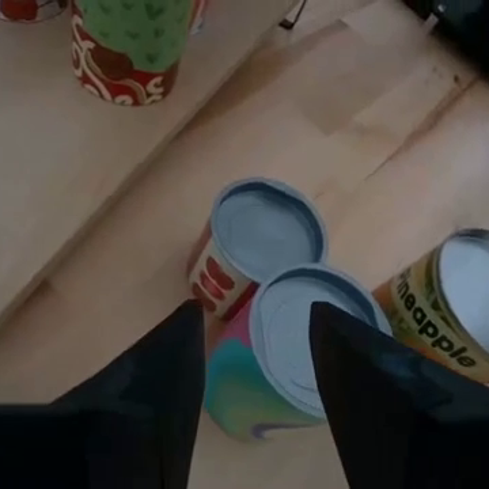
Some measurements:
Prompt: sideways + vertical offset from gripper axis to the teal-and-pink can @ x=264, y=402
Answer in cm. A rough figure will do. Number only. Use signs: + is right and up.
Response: (1, -6)

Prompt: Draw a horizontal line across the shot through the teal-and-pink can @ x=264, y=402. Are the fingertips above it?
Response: yes

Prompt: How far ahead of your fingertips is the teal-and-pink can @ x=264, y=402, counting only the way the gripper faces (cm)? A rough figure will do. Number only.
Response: 4

